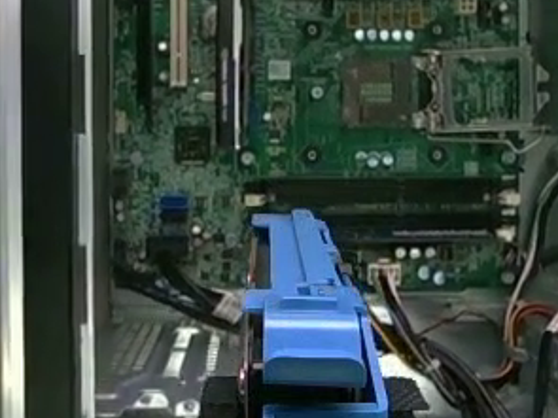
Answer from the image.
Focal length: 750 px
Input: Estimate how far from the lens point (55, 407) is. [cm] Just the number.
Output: 30.2
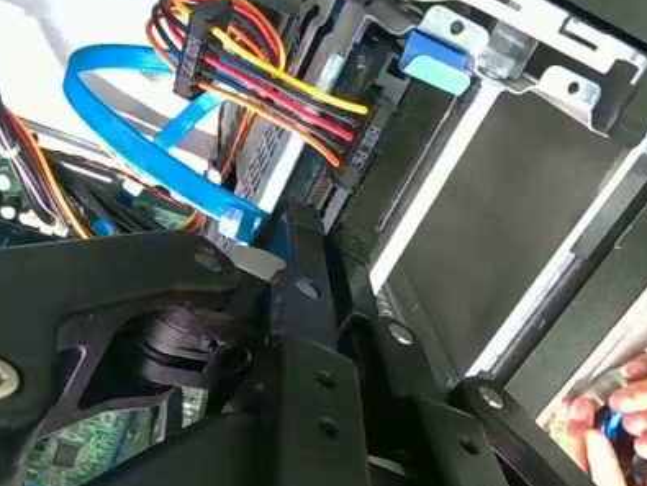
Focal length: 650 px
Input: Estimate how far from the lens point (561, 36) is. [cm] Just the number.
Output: 15.6
